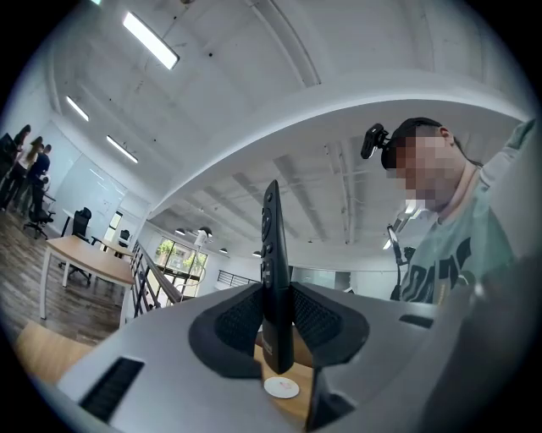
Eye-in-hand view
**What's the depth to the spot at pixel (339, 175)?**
around 237.3 cm

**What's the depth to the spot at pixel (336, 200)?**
around 329.4 cm

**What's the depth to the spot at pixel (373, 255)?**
around 506.2 cm

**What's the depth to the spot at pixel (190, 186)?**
around 164.8 cm

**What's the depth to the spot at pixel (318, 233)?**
around 528.5 cm

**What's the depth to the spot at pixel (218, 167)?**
around 121.5 cm

